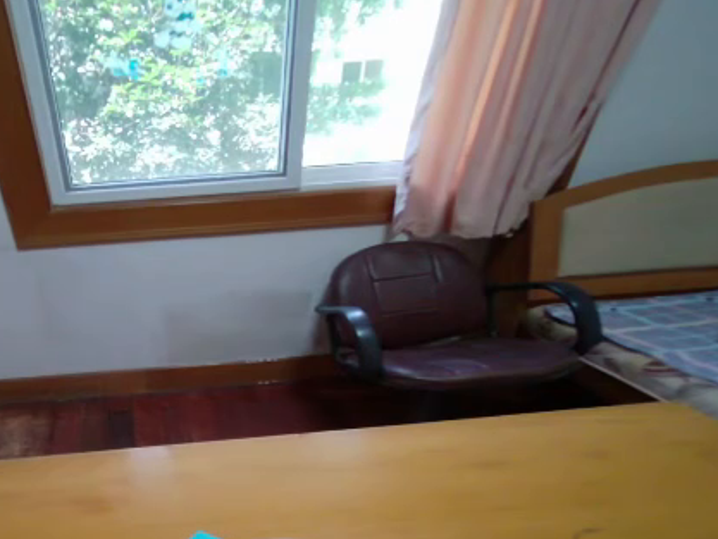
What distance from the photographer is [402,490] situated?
1.716 ft

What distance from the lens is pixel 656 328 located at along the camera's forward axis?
1831mm

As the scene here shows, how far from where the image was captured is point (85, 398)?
5.599 feet

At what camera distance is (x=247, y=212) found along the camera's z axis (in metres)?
1.786

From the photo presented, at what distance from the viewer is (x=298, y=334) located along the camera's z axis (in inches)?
76.77

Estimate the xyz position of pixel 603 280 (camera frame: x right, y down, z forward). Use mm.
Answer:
(699, 82, 2074)

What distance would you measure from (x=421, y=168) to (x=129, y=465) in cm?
157.1

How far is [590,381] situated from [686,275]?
60.8cm

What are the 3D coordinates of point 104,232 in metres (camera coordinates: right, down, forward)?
(-0.748, -0.179, 1.609)

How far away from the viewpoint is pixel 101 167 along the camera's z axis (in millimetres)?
5017

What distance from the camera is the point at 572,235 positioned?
2017mm

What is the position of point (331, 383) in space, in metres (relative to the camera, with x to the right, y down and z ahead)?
(-0.075, 0.540, 2.022)

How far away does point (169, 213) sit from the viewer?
1.667 metres

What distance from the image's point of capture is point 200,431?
1655mm
